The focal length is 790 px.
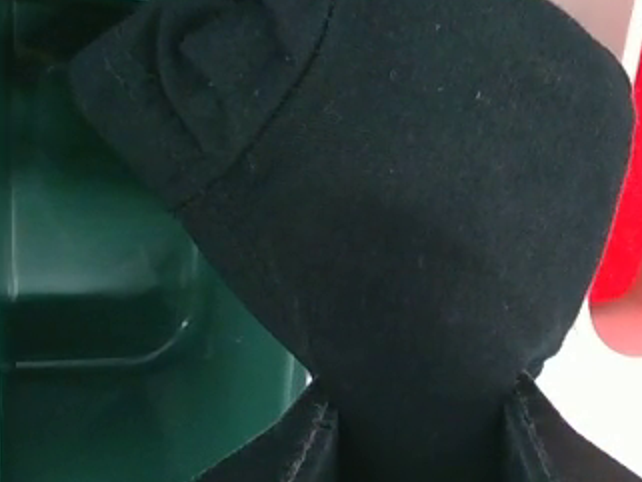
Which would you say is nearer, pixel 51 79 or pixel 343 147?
pixel 343 147

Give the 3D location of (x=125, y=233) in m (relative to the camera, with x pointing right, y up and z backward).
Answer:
(-0.057, 0.002, -0.242)

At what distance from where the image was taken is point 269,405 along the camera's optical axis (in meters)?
0.195

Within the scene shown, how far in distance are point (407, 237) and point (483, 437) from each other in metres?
0.033

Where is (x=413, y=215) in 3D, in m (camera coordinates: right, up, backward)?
(0.013, 0.004, -0.113)

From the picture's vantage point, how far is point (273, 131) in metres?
0.117

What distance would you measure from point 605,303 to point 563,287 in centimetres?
13.9

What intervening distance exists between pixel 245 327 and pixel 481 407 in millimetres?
112

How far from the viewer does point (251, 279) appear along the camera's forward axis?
121mm

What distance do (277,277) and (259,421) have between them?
9.1 cm

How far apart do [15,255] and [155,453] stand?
70 millimetres

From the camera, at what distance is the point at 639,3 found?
18.3 centimetres

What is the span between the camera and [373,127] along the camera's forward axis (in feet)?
0.373

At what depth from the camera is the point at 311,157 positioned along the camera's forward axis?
115mm

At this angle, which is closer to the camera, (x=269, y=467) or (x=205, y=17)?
(x=269, y=467)

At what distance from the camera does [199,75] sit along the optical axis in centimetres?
12.1

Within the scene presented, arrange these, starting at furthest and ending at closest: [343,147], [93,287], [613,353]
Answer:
1. [93,287]
2. [613,353]
3. [343,147]

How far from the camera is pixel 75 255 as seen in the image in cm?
23.9

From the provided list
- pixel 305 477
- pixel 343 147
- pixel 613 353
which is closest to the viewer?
pixel 305 477

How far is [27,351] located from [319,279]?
15.5 cm

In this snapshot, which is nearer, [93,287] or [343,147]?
[343,147]

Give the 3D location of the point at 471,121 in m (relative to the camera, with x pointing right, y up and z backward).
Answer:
(0.022, 0.017, -0.113)

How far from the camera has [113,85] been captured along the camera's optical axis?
0.128 meters
